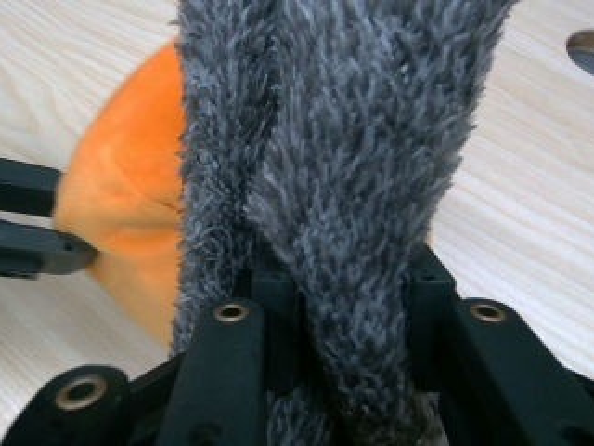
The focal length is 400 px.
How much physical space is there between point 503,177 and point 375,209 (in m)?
0.19

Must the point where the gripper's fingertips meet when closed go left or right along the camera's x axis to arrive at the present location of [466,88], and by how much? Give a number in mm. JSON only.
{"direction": "right", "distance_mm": 19}

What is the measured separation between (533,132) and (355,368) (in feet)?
0.77

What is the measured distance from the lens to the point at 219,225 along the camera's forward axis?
0.09 meters

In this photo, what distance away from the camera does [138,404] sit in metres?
0.06

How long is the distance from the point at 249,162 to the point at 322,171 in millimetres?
21

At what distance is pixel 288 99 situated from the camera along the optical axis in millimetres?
73

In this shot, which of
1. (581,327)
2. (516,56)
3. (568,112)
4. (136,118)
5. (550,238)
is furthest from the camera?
(516,56)

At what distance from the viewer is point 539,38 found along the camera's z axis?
28.6 cm

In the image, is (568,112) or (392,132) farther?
(568,112)

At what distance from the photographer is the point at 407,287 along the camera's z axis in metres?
0.08

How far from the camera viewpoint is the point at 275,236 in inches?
3.09

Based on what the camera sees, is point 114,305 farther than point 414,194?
Yes

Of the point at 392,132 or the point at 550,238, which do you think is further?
the point at 550,238

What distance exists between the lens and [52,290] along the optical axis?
196 millimetres

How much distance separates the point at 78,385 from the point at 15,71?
27.8 cm

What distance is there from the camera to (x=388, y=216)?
0.07 meters

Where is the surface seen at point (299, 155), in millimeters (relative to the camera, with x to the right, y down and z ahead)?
(1, -12, 72)

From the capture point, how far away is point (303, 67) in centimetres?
7.0

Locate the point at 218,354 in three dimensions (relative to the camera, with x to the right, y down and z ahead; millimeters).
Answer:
(-12, 20, 61)

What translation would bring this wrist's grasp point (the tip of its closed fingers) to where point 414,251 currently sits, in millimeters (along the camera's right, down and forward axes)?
(13, -1, -36)

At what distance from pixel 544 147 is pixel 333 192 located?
0.744ft

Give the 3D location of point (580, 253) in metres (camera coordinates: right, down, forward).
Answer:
(0.150, 0.016, 0.211)

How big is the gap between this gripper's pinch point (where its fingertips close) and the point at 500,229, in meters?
0.14

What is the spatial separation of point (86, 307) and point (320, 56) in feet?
0.58

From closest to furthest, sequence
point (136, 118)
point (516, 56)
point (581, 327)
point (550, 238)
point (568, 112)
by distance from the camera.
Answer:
point (136, 118), point (581, 327), point (550, 238), point (568, 112), point (516, 56)

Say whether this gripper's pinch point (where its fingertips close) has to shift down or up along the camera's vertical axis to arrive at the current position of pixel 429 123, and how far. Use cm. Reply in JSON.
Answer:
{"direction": "up", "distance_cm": 2.3}
